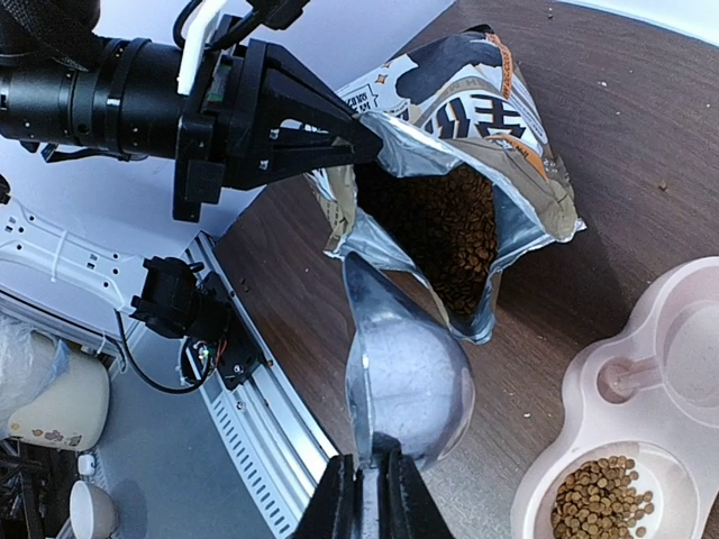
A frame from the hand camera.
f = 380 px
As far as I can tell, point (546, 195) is 202 mm from the camera.
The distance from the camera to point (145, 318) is 388 mm.
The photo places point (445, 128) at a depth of 244 mm.
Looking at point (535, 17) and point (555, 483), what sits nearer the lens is point (555, 483).
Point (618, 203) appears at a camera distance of 317 mm.
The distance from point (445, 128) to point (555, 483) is 265 mm.
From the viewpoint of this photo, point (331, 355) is 408 mm away.
